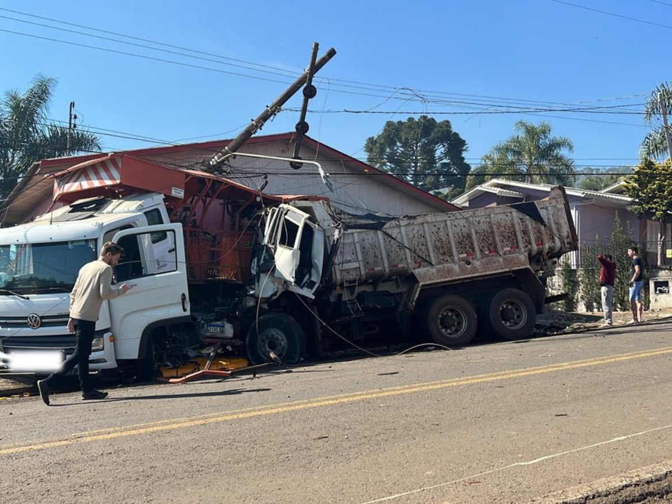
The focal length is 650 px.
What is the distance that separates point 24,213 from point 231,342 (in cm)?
1280

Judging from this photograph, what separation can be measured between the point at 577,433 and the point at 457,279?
669 cm

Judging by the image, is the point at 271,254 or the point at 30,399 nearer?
the point at 30,399

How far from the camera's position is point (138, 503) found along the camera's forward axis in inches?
154

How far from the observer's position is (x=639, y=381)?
747 centimetres

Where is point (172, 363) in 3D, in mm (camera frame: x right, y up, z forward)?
(-2357, -1615, 9362)

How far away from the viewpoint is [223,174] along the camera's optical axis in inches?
656

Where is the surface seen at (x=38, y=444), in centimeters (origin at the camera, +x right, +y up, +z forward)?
(-238, -154, 517)

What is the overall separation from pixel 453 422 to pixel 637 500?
1848mm

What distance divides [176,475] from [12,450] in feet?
5.08

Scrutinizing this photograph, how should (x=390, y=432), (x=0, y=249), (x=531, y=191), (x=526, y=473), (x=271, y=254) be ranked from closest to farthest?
1. (x=526, y=473)
2. (x=390, y=432)
3. (x=0, y=249)
4. (x=271, y=254)
5. (x=531, y=191)

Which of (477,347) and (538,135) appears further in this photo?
(538,135)

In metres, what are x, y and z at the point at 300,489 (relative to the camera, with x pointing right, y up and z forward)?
(-0.23, -1.52, 4.16)

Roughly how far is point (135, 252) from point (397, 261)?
4709mm

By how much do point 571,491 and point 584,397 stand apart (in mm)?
2717

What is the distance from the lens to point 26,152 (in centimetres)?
2301

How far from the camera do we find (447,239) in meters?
12.0

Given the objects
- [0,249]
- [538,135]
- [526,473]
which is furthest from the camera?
[538,135]

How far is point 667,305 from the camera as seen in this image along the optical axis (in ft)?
61.8

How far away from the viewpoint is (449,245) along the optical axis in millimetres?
11972

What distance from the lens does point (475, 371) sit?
27.1 feet

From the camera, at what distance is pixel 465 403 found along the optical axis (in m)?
6.47

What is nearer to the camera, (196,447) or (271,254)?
(196,447)
